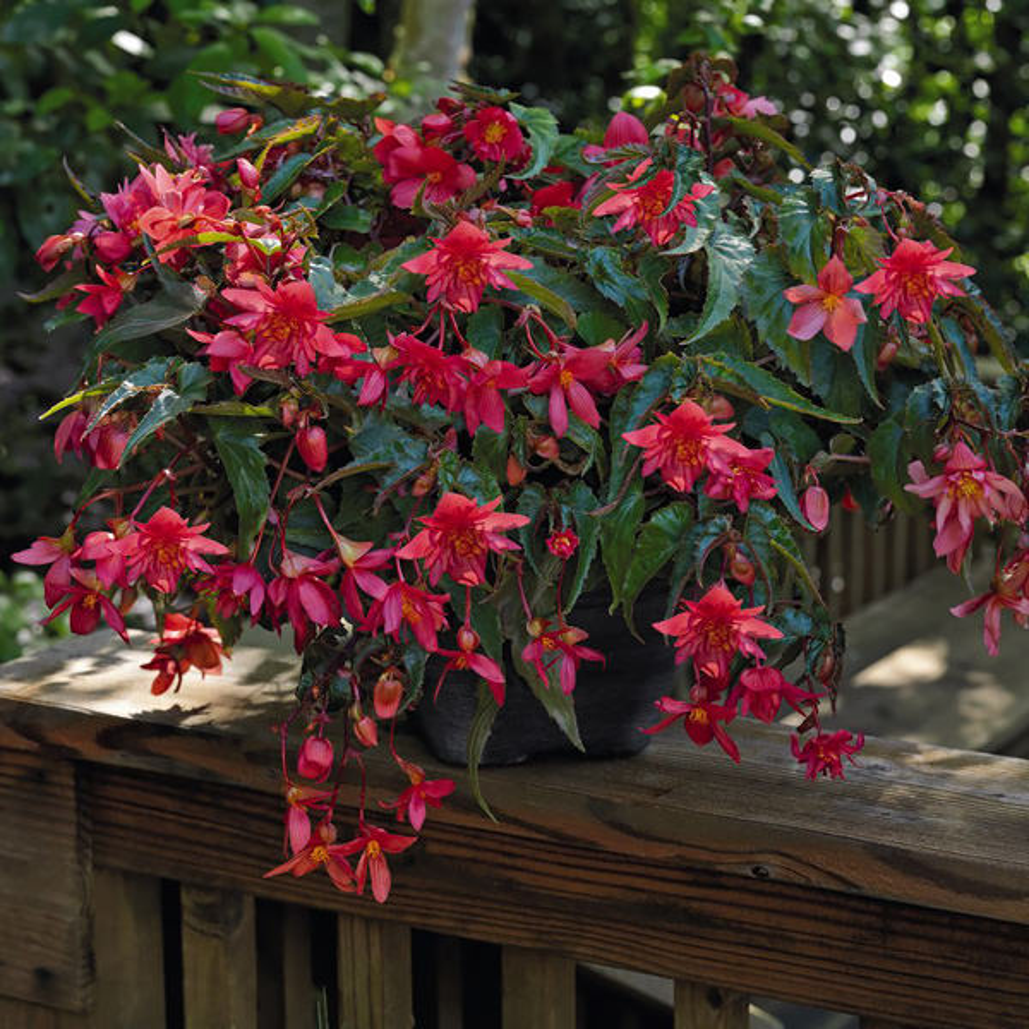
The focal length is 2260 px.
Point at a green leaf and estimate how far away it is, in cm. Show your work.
Location: (769, 386)
Opposite edges: (702, 355), (856, 424)
Span in the image = √((856 - 702)² + (424 - 355)²) = 169 px
Actual span ≈ 9.1 cm
Depth = focal length · actual span / span in the image = 2260 · 9.1 / 169 = 121.7 cm
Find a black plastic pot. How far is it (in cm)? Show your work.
Location: (594, 695)
Opposite edges: (426, 743), (673, 657)
Span in the image = √((673 - 426)² + (743 - 657)²) = 262 px
Actual span ≈ 15.5 cm
Depth = focal length · actual span / span in the image = 2260 · 15.5 / 262 = 133.7 cm
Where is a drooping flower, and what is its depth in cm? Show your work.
Location: (964, 499)
Opposite edges: (956, 573), (969, 448)
Span in the image = √((969 - 956)² + (573 - 448)²) = 126 px
Actual span ≈ 6.7 cm
Depth = focal length · actual span / span in the image = 2260 · 6.7 / 126 = 120.2 cm
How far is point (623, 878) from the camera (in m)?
1.304
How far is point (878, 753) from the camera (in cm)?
139.5
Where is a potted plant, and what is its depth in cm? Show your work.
Location: (511, 419)
Opposite edges: (59, 433), (1019, 405)
Span in the image = √((1019 - 59)² + (433 - 405)²) = 960 px
Actual span ≈ 52.5 cm
Depth = focal length · actual span / span in the image = 2260 · 52.5 / 960 = 123.6 cm
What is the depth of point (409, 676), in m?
1.225
